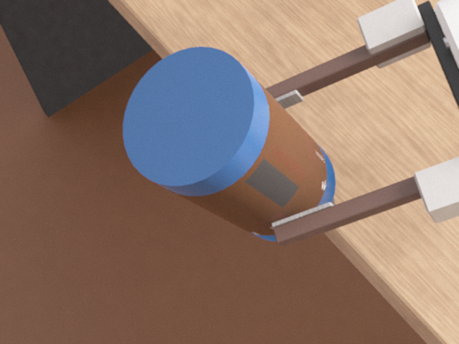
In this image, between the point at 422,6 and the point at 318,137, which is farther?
the point at 318,137

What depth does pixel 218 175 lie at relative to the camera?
248 millimetres

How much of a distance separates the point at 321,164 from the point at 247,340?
3.744 ft

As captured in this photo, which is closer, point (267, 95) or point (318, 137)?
point (267, 95)

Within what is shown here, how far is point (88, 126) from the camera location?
1619 millimetres

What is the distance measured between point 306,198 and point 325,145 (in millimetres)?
261

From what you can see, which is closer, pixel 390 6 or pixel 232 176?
pixel 232 176

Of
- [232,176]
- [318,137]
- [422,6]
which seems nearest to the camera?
[232,176]

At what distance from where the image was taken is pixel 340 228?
0.53 meters

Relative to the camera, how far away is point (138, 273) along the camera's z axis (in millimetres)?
1464

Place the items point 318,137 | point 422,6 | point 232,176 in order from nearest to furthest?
point 232,176, point 422,6, point 318,137

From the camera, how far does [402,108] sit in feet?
1.89

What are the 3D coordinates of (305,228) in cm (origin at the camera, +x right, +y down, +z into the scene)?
(3.4, 2.5, 29.9)

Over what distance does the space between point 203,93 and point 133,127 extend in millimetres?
32

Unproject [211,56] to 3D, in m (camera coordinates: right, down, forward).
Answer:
(-0.007, -0.045, 0.261)

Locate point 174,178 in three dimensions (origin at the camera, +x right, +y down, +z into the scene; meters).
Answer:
(-0.021, 0.003, 0.252)

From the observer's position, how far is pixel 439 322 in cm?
49.8

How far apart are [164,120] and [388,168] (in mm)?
330

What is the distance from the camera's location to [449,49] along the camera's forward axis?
0.956ft

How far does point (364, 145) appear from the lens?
0.56 metres

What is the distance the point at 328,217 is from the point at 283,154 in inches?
1.63

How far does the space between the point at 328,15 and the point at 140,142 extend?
0.40 meters

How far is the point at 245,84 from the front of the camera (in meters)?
0.25
